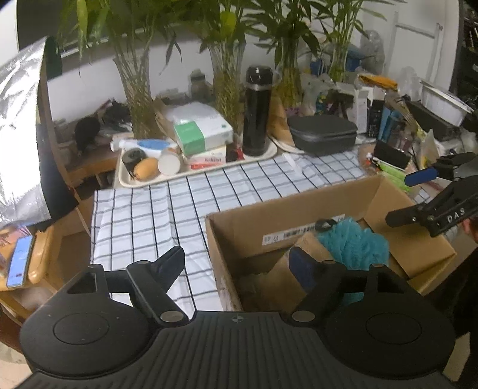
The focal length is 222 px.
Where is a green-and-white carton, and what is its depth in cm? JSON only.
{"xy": [203, 135], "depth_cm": 51.9}
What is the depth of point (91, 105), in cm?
89.7
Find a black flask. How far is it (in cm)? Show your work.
Location: (257, 111)
Opposite edges: (244, 110), (269, 112)
Size in pixels = √((269 − 244)² + (112 − 110)²) = 25 px
True size ≈ 6.2 cm
Distance from the camera = focal length × true size / size in pixels = 222 × 6.2 / 25 = 55.1 cm
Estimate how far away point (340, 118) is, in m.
0.635
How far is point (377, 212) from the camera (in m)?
0.293
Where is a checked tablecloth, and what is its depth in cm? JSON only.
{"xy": [143, 209], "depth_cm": 45.0}
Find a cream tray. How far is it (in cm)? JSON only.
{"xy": [126, 176], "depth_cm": 51.5}
